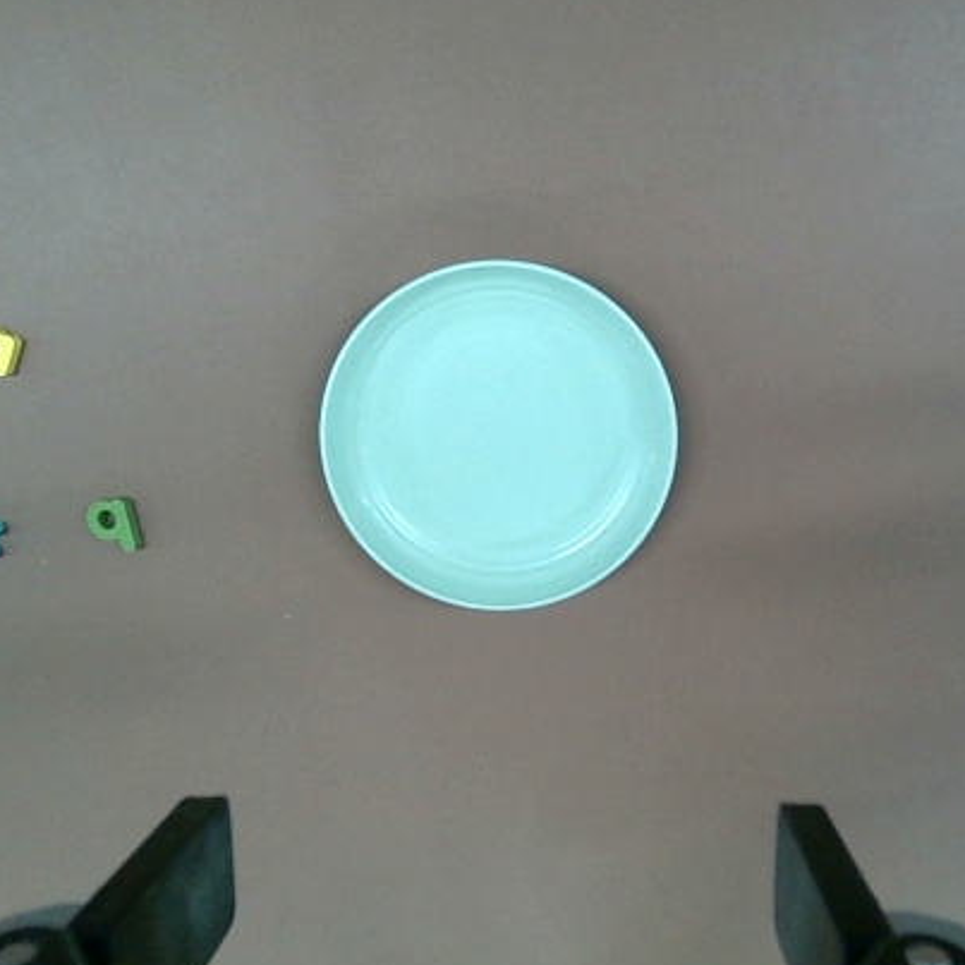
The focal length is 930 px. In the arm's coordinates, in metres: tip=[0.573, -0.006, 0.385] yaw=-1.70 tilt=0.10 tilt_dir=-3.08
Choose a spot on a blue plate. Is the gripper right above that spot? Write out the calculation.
Blue plate: pixel (501, 429)
Where the gripper would land: (534, 447)
Gap right in the picture ≈ -0.019 m
Gap up in the picture ≈ 0.011 m
Picture right, in the arm's axes = (cos(yaw), sin(yaw)) = (cos(-1.70), sin(-1.70)) = (-0.129, -0.992)
Picture up, in the arm's axes = (-sin(yaw), cos(yaw)) = (0.992, -0.129)
Move = gap right · picture right + gap up · picture up = -0.019 · (-0.129, -0.992) + 0.011 · (0.992, -0.129) = (0.013, 0.017) m
Target = tip + move = (0.573, -0.006) + (0.013, 0.017) = (0.586, 0.011) m
Length of the move = √(0.013² + 0.017²) = 0.021 m
Lined up (within 0.02 m)? 0.021 ≥ 0.02, so no
